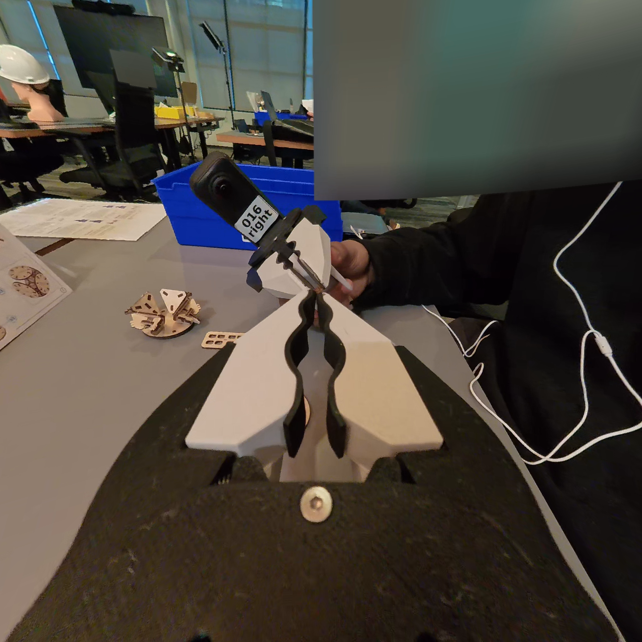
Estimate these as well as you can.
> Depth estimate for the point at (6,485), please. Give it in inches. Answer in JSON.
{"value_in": 6.7}
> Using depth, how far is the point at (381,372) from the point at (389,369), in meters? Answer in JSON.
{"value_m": 0.003}
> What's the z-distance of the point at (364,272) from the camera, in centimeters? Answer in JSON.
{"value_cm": 31.3}
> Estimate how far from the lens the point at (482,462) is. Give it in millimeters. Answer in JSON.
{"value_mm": 61}
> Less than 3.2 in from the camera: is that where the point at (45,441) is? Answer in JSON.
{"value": false}
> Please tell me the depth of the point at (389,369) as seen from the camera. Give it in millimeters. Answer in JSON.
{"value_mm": 86}
